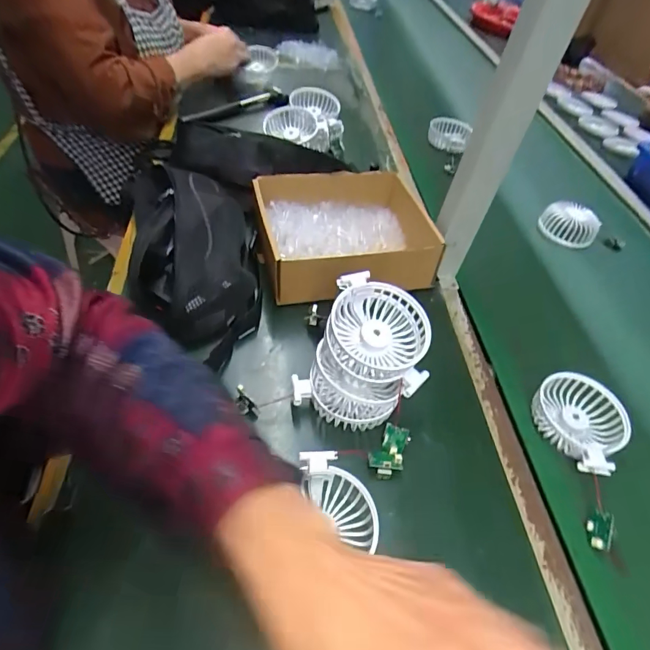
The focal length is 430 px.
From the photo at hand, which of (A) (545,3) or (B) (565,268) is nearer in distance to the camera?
(A) (545,3)

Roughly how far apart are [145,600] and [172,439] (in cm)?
16.5

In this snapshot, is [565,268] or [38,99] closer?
[565,268]

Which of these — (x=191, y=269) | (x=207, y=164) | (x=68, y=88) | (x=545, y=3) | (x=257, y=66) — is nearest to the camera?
(x=545, y=3)

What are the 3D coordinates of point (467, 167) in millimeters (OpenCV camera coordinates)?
(156, -172, 471)

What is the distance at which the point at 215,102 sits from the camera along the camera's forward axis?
0.873 metres

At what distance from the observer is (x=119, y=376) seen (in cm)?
25.6

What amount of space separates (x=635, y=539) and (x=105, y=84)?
3.553ft

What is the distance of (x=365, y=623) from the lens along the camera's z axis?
0.583 ft

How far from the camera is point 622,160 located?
3.105 feet

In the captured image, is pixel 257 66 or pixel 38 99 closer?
pixel 38 99

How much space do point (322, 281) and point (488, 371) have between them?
0.218 m

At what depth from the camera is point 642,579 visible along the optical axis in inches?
24.74

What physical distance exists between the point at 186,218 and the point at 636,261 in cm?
67.9

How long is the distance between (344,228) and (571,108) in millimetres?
808

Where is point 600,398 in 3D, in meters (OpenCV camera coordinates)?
(0.293, 0.078, 0.459)

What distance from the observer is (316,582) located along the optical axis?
188 millimetres

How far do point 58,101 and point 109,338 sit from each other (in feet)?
2.387

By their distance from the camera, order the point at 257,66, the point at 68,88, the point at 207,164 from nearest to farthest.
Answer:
the point at 207,164
the point at 68,88
the point at 257,66

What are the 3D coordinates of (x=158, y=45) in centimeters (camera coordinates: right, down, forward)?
(-31.2, -52.2, 80.7)

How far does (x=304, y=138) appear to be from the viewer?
0.733 metres

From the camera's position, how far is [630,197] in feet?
3.116

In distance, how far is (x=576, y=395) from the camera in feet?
1.535
